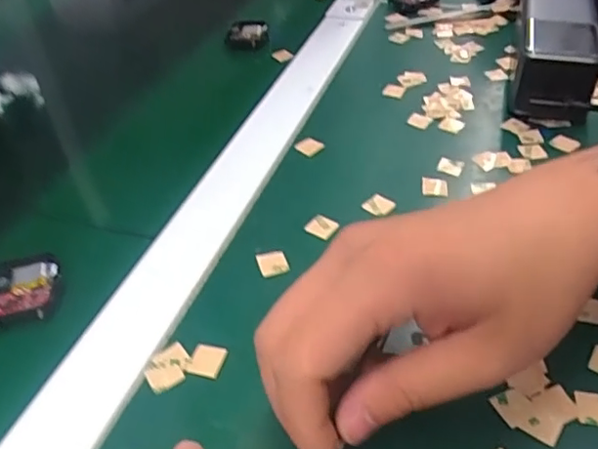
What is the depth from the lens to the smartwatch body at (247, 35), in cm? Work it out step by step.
Edges: (226, 35), (268, 35)
True span across the line of sight ≈ 4.0 cm
Span in pixels = 268 − 226 = 42 px
Focal length ≈ 580 px
Depth = focal length × true span ÷ span in pixels = 580 × 4.0 ÷ 42 = 55.2 cm
